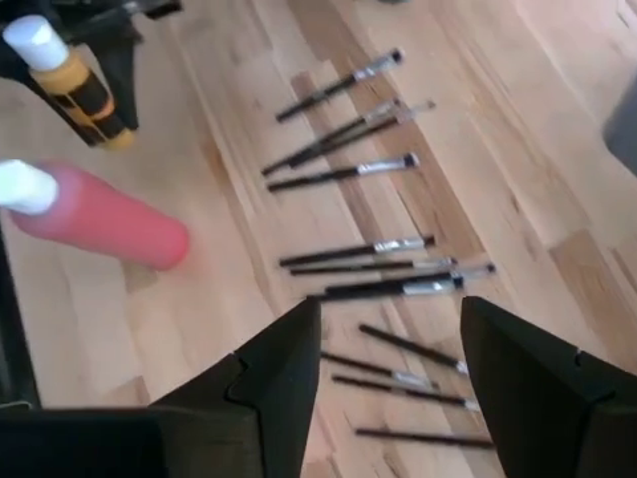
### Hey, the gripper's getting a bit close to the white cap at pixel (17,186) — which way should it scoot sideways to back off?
right

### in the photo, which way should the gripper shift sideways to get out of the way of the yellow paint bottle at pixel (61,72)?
right

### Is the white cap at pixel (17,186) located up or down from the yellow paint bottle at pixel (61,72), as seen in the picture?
down

